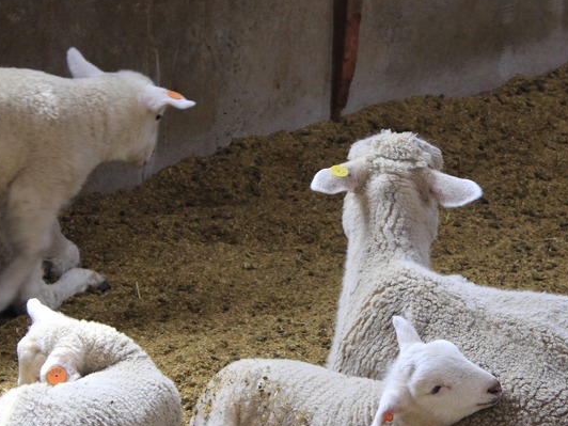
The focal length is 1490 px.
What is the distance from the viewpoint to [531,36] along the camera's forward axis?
8776 mm

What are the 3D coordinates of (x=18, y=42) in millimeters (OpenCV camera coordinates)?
(-1097, -707, 6328)

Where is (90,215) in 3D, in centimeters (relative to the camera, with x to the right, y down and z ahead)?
(-85, 1, 662)

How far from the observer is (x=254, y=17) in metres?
7.26

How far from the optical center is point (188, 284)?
5.99m

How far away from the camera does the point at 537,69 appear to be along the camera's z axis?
8860 mm

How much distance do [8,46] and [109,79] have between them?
64 centimetres

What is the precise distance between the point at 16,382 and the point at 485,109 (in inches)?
149

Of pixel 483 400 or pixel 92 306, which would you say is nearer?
pixel 483 400

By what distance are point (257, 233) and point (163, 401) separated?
2.10 meters

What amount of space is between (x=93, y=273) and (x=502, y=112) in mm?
2984

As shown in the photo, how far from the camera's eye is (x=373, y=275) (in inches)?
182

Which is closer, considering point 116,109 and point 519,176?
point 116,109

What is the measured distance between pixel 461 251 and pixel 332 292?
0.73 m

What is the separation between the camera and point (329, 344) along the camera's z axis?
5.44 meters

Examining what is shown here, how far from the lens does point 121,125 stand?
5.81 m

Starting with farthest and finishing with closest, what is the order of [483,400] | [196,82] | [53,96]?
[196,82]
[53,96]
[483,400]

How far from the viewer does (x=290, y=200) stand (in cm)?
685

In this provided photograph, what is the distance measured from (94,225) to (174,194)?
47cm

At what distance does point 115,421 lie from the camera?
14.0 ft

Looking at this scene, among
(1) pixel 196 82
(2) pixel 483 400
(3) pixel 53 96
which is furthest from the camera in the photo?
(1) pixel 196 82

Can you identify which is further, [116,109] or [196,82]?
[196,82]

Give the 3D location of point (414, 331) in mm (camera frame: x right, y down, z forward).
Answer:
(369, 335, 4202)
